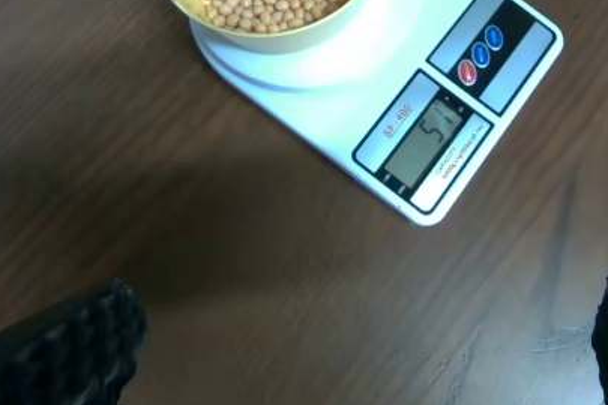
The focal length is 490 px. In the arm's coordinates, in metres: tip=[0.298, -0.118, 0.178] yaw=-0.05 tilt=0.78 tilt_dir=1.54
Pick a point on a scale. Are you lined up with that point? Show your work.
Scale: at (413, 20)
Where the gripper would land if lowered straight down: (378, 306)
Gap right in the picture ≈ 0.021 m
Gap up in the picture ≈ 0.162 m
Picture right, in the arm's axes = (cos(yaw), sin(yaw)) = (cos(-0.05), sin(-0.05)) = (0.999, -0.050)
Picture up, in the arm's axes = (-sin(yaw), cos(yaw)) = (0.050, 0.999)
Move = gap right × picture right + gap up × picture up = 0.021 × (0.999, -0.050) + 0.162 × (0.050, 0.999) = (0.029, 0.161) m
Goal = tip + move = (0.298, -0.118) + (0.029, 0.161) = (0.327, 0.043) m
Distance to move = √(0.029² + 0.161²) = 0.164 m
Lined up (within 0.02 m)? 0.164 ≥ 0.02, so no
